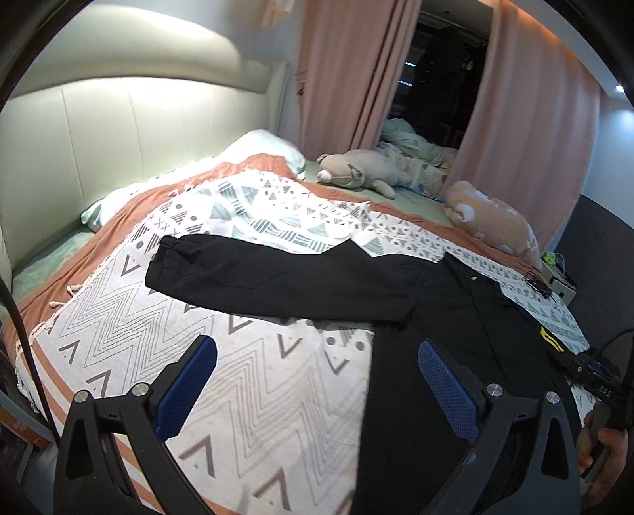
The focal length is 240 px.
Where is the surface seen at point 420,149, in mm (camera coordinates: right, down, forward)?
(763, -846, 1439)

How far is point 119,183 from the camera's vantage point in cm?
46.6

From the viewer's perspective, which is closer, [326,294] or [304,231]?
[326,294]

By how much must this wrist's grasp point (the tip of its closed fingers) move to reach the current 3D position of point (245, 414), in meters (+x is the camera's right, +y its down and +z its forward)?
(-0.069, 0.116, 0.082)

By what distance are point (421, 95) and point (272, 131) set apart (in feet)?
4.169

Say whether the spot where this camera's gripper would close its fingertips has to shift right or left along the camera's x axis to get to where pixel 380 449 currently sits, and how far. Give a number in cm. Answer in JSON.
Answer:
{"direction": "right", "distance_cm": 7.5}

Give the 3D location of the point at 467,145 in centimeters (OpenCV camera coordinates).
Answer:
(98.0, -78.2, 115.2)

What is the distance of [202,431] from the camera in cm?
18.4

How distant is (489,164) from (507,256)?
77.3 centimetres

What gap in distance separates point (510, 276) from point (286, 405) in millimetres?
881

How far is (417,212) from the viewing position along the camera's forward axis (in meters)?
1.023

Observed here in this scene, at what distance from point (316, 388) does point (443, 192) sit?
1.543m

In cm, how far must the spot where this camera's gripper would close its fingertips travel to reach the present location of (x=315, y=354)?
18.1

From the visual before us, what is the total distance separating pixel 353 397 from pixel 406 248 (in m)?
0.503

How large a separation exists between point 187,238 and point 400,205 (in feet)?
3.110

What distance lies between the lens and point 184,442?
16.7 centimetres

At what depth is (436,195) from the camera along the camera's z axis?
143.8 centimetres

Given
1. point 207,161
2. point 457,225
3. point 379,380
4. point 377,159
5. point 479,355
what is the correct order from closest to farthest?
point 379,380
point 479,355
point 207,161
point 457,225
point 377,159

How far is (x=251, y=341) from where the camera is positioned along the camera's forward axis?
1.002 feet

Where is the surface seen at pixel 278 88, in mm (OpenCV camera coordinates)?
(-211, -1150, 1224)

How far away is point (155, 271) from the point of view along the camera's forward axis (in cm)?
34.6

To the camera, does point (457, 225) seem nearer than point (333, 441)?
No

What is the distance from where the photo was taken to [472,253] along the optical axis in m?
0.738

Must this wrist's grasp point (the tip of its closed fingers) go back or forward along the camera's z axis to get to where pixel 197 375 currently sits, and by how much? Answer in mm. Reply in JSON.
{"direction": "back", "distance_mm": 44}

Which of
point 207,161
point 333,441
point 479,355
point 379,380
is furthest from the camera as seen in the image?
point 207,161

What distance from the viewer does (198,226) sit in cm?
43.5
